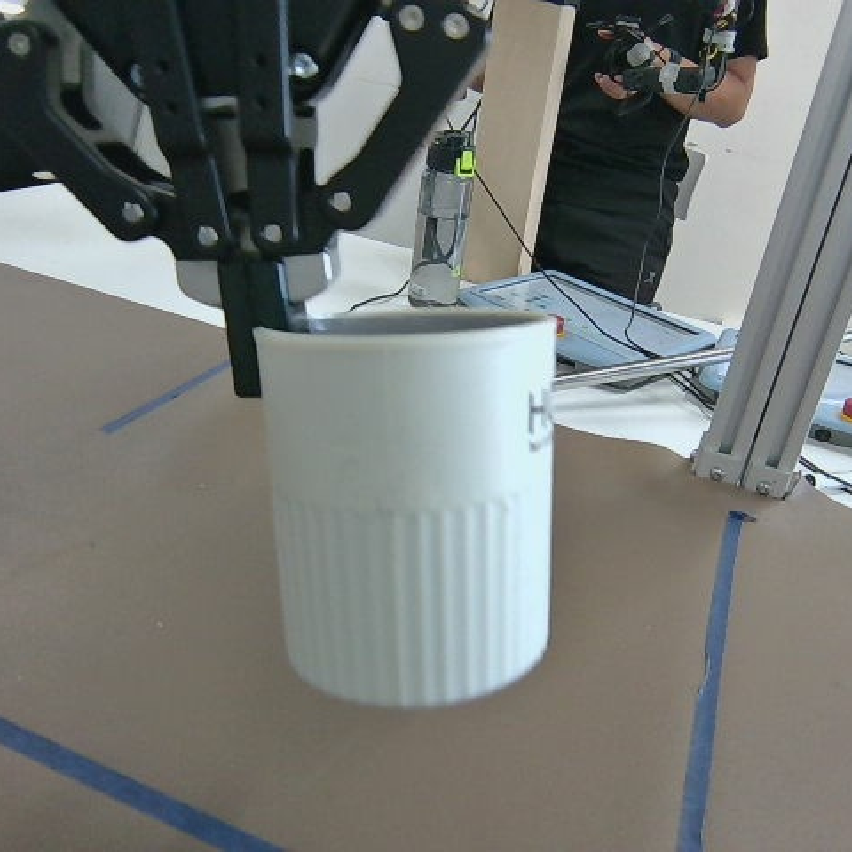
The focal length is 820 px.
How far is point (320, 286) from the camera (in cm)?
21.2
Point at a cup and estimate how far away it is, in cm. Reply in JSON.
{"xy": [410, 426], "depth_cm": 17.8}
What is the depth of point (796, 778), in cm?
36.2
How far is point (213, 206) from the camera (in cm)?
20.1
